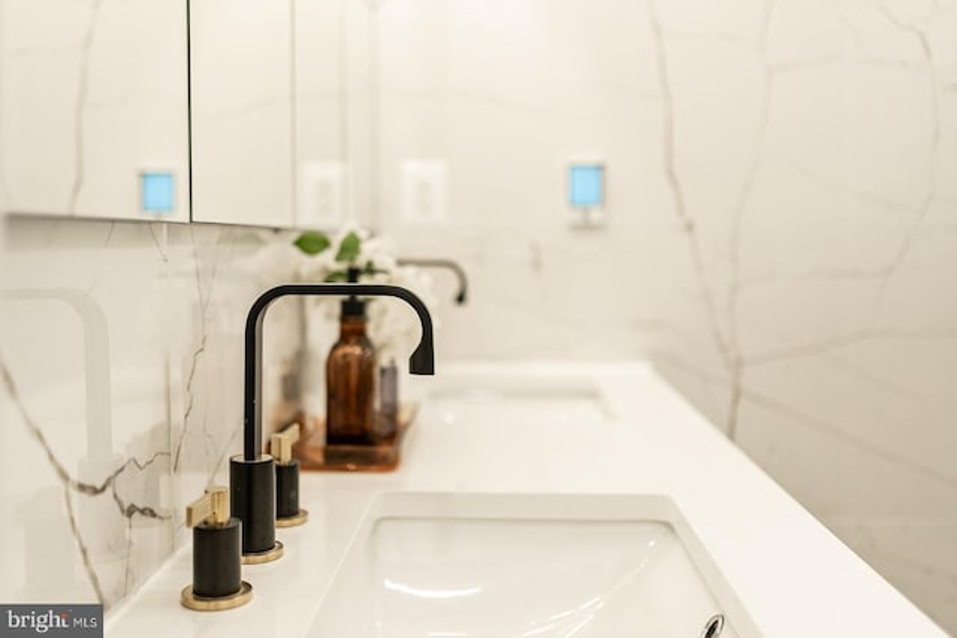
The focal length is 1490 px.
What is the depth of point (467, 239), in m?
2.529
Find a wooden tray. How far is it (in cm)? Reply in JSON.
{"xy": [352, 453], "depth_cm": 170.7}
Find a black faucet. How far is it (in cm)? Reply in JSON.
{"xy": [253, 457], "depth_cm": 136.5}
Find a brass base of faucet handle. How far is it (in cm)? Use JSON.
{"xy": [216, 601], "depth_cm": 128.8}
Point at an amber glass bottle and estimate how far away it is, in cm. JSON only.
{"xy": [352, 381], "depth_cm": 174.3}
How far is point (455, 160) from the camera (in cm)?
252.4
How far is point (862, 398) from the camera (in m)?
2.527
